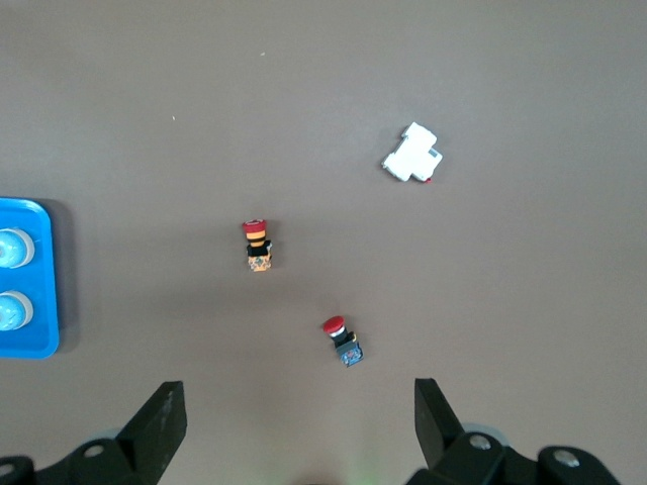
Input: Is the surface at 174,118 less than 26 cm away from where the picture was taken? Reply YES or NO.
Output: NO.
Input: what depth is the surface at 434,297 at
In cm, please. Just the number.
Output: 64.9
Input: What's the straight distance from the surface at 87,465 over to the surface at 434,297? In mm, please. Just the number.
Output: 603
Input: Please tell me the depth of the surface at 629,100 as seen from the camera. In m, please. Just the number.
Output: 0.589
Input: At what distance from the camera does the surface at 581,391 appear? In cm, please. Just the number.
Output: 67.9
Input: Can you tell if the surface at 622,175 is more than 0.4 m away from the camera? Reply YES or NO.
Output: YES.
